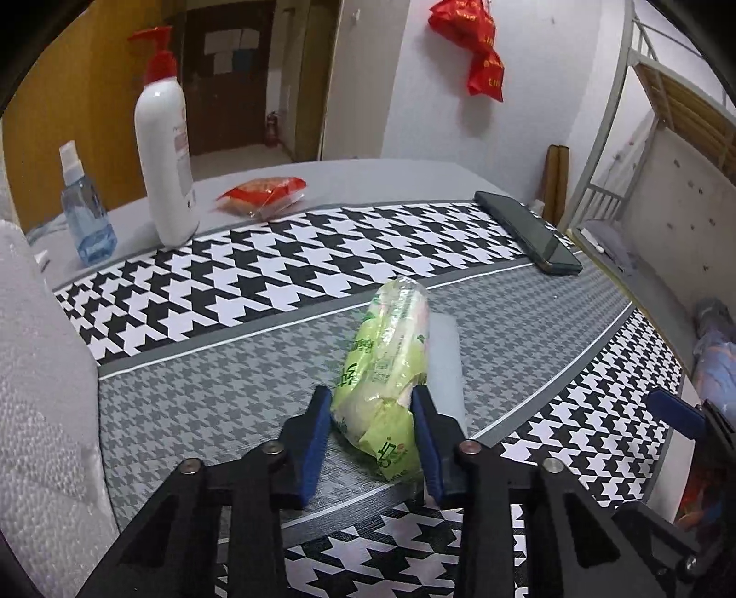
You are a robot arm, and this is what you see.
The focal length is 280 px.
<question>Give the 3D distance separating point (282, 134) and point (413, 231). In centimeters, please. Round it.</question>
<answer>328 cm.</answer>
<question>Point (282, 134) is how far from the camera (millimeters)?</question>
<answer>2614 mm.</answer>
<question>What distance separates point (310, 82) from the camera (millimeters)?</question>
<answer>1769 mm.</answer>
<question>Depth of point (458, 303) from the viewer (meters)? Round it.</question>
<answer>0.20 m.</answer>
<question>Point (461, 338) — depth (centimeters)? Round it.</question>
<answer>18 cm.</answer>
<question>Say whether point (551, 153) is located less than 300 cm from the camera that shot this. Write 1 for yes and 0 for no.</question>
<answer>1</answer>
